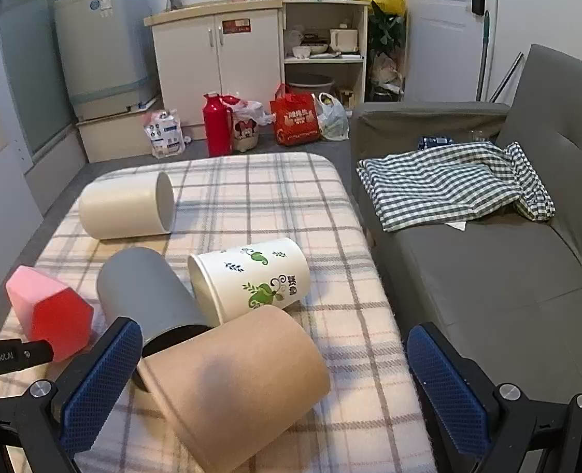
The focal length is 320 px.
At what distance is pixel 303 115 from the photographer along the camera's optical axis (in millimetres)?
1631

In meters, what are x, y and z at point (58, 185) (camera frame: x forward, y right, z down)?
(1.418, -1.290, -0.279)

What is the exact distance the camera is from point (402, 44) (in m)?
1.68

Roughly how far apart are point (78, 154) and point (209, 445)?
204.3cm

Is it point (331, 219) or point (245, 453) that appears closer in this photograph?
point (245, 453)

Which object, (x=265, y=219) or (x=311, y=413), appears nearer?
(x=311, y=413)

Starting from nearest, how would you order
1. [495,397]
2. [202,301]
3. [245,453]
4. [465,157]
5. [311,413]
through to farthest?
[495,397]
[245,453]
[311,413]
[202,301]
[465,157]

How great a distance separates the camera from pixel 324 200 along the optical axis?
0.39 m

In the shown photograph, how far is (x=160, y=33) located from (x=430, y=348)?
6.139 feet

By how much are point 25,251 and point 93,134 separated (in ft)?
2.85

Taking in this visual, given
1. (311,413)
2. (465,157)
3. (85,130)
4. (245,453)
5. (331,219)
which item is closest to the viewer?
(245,453)

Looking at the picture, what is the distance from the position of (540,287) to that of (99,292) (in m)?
0.74

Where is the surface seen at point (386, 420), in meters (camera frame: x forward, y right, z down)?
(0.191, 0.068, 0.129)

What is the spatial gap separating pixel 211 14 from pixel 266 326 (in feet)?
5.72

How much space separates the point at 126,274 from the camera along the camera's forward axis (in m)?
0.21

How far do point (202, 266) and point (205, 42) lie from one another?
5.510 feet

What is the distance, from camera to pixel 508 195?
2.132 ft

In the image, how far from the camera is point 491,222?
2.196 feet

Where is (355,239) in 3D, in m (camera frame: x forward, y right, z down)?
(0.337, 0.069, 0.004)

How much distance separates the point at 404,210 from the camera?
69.1cm

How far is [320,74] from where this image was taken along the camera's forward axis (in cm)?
180.8

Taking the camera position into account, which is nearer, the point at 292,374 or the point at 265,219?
the point at 292,374

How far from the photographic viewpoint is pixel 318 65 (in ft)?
5.79
